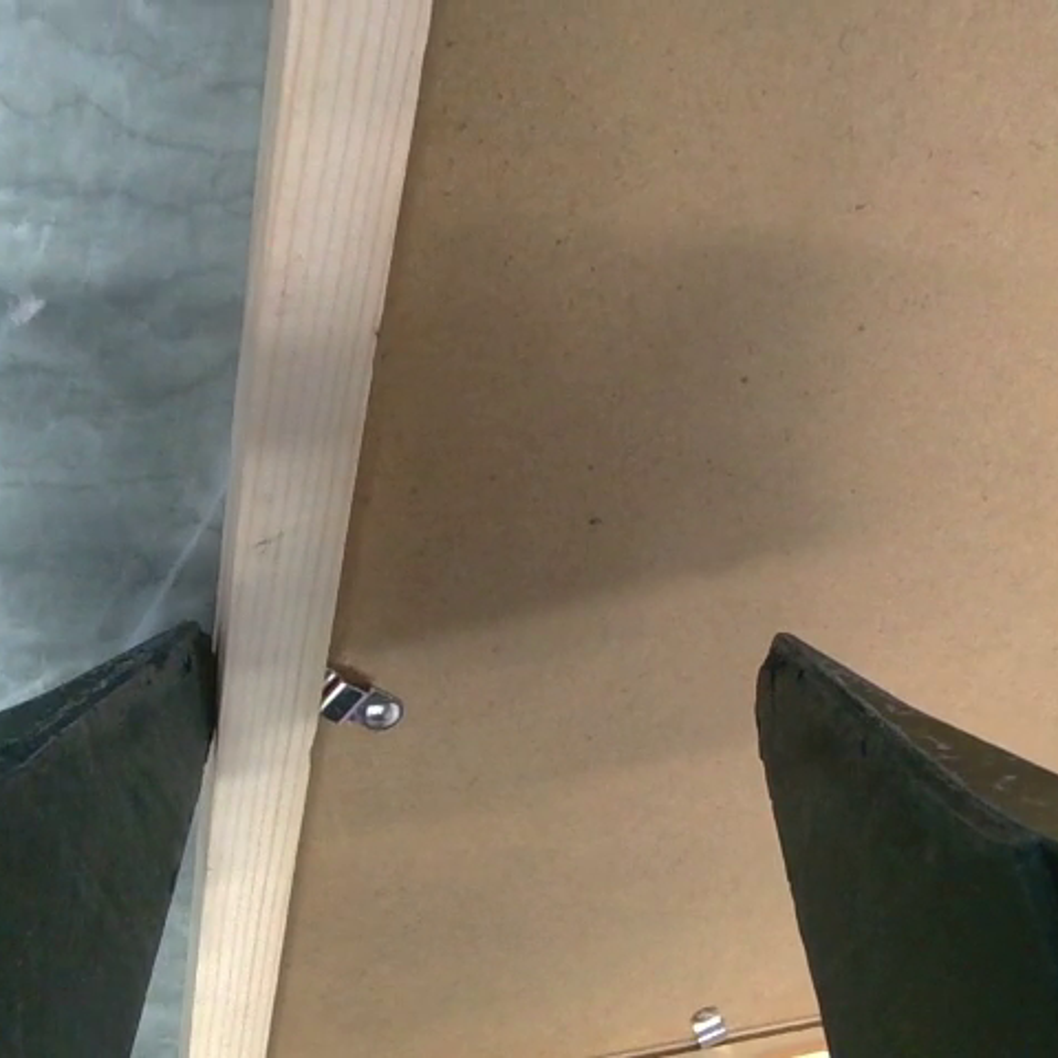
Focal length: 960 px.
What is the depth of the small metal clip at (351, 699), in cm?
16.4
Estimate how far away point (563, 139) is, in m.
0.127
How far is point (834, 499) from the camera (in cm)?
17.5
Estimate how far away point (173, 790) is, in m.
0.127
